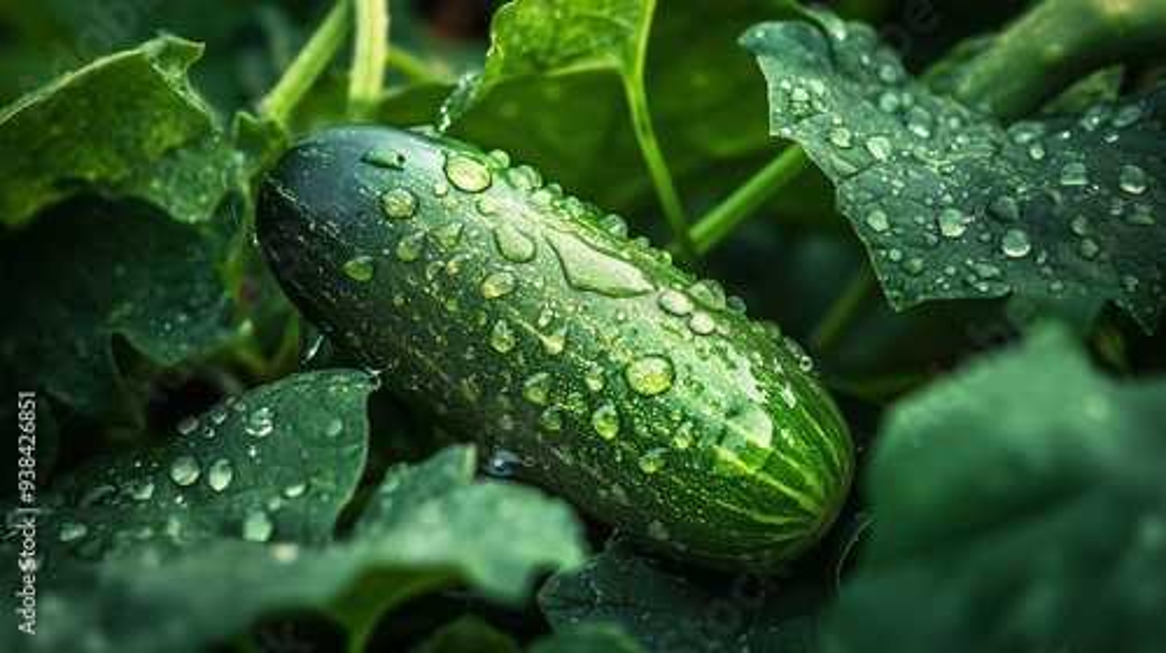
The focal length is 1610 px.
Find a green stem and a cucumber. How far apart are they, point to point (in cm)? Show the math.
Green stem: at (658, 171), depth: about 34.7 cm
Cucumber: at (556, 341), depth: about 28.6 cm
Gap across the image: about 4.2 cm
Depth gap = 34.7 - 28.6 = 6.1 cm
Straight-line distance = sqrt(gap across the image^2 + depth gap^2) = sqrt(4.2^2 + 6.1^2) = 7.4 cm
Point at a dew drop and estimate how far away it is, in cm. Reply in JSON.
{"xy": [595, 269], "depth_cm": 29.2}
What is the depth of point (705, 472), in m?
0.285
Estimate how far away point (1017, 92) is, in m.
0.346
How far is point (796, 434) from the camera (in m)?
0.289
